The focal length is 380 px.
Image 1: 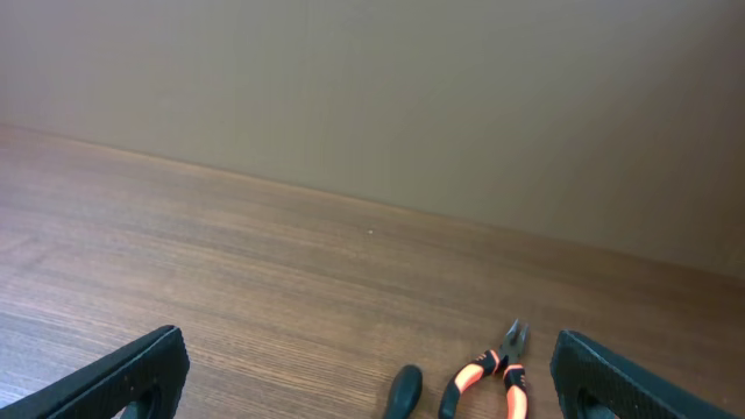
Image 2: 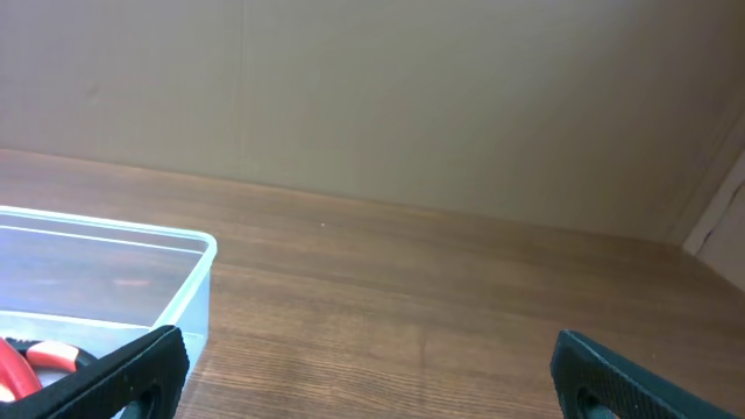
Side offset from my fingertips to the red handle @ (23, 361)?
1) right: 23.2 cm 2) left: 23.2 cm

2

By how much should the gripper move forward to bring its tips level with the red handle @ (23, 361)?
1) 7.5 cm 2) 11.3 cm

2

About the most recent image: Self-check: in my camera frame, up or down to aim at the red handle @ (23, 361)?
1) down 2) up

1

